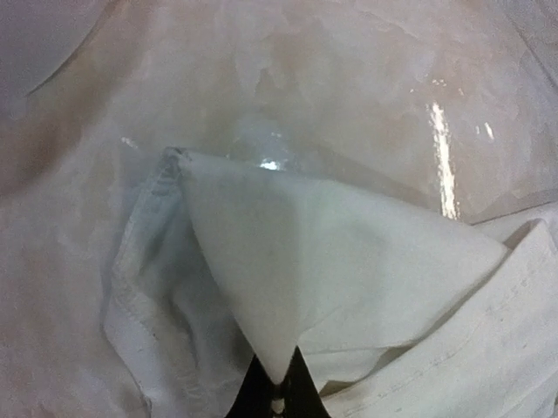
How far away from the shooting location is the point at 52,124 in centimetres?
10.4

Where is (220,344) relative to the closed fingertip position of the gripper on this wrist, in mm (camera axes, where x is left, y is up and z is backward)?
(22, -2, -12)

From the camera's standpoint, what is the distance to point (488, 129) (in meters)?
0.12

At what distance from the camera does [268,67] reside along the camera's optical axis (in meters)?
0.11

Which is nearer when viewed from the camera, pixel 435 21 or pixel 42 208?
pixel 42 208

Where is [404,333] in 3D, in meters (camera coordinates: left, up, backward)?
(-0.052, -0.053, -0.106)

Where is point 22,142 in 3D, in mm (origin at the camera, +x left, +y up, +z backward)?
(121, 29, -102)

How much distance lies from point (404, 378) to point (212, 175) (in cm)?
11.6

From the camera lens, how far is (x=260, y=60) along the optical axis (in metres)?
0.11

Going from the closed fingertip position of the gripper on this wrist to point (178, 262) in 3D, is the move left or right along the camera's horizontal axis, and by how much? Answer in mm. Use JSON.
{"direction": "left", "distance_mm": 38}

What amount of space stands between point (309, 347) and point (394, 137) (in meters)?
0.09

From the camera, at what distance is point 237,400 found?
6.0 cm

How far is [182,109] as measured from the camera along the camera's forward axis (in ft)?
0.36

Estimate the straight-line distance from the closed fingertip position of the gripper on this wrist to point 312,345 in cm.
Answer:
1.7

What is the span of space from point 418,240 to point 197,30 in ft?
0.42

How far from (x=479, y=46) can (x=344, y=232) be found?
5.42 inches

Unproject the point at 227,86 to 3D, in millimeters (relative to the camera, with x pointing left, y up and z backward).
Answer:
(20, 48, -112)

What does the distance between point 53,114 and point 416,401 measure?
21.2 cm

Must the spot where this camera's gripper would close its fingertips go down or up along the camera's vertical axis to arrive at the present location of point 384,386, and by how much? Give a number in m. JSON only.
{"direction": "down", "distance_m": 0.025}

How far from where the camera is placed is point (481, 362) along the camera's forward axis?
112 millimetres

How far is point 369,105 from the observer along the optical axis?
0.12 meters

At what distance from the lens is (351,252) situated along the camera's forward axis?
0.11 metres

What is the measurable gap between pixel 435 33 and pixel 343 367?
167 mm
